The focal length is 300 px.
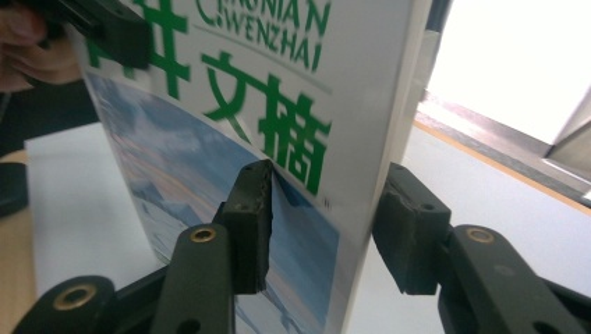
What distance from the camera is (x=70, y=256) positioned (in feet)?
0.949

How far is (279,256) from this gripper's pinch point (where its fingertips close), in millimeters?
36

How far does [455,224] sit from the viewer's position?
32.8 cm

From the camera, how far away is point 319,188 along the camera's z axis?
89 millimetres

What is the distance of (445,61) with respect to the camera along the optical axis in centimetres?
169.8

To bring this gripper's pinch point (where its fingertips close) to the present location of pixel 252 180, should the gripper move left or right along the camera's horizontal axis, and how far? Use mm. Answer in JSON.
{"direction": "left", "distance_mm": 21}

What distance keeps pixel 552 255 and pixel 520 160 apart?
1.490 m

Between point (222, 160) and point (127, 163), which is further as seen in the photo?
point (127, 163)

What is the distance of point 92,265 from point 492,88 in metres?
1.856

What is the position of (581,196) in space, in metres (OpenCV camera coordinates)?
(1.244, 0.132, 1.305)

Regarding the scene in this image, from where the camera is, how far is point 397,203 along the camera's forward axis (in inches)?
3.04

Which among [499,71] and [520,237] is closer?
[520,237]

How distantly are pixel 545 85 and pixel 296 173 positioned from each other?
179.7 cm

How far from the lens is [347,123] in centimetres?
7.5

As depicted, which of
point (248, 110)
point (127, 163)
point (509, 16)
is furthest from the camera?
point (509, 16)

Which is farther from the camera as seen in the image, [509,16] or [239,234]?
[509,16]

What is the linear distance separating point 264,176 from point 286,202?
0.016 metres

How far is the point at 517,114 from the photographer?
154.7 centimetres

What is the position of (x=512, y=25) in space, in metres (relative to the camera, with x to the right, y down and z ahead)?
(0.998, -0.648, 1.381)

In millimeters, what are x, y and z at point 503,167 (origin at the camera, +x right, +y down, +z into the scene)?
(288, 2, 415)

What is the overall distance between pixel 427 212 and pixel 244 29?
2.67 inches

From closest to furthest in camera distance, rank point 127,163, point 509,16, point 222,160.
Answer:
point 222,160 → point 127,163 → point 509,16

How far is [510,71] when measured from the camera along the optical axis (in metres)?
1.478

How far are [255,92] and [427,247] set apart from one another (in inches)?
2.50

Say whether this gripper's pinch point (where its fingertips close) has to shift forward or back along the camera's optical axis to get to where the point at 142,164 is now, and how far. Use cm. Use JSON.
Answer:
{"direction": "forward", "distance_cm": 9.2}

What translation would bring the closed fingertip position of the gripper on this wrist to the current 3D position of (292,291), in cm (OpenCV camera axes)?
(-1.0, 5.0, 2.3)

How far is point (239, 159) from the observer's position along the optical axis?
120 mm
